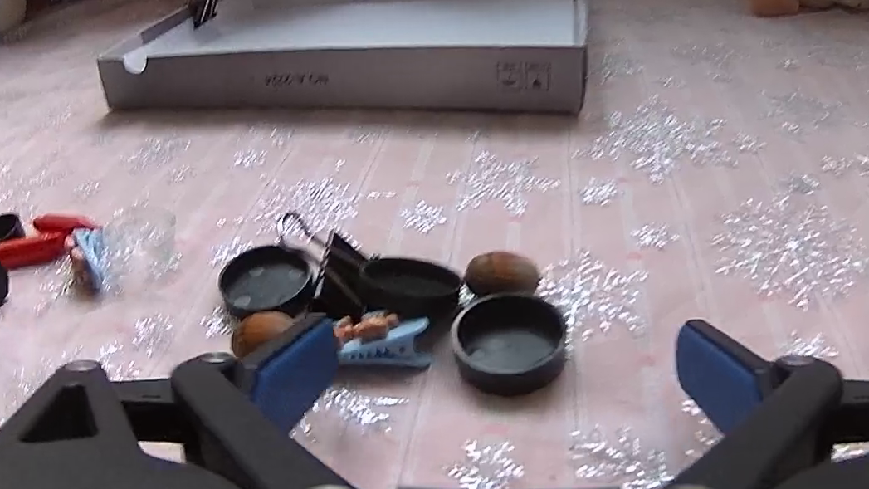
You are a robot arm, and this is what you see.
Dragging a cursor across the photo from the right edge to the left edge, which would it pass first, the black lid or the binder clip located at column 337, row 253?
The black lid

To reach the binder clip located at column 337, row 253 starting at the black lid, which would be the wrong way to move in the image, left or right?
Right

Going from the top of the image toward the bottom, which do you get to later: the binder clip located at column 337, row 253 or the black lid?
The black lid

Viewing this photo on a small screen that starts at the top and scrolls down, which of the black lid or the binder clip located at column 337, row 253 comes into view last?
The black lid

